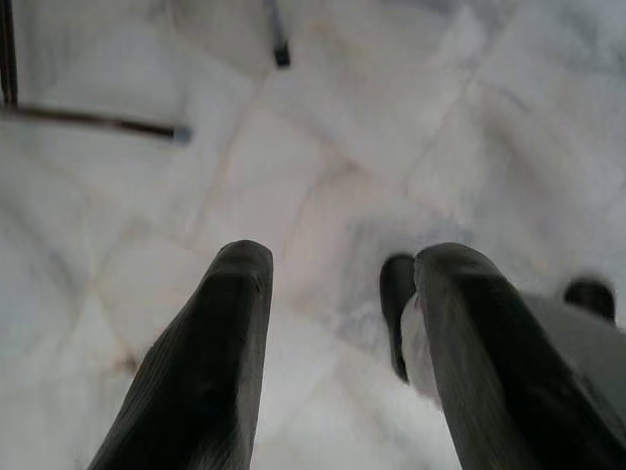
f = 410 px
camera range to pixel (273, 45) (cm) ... 62.4
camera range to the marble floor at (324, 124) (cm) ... 63.4
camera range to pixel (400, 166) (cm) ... 62.4
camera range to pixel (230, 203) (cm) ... 65.4
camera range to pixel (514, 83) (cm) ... 60.8
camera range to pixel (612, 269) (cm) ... 59.9
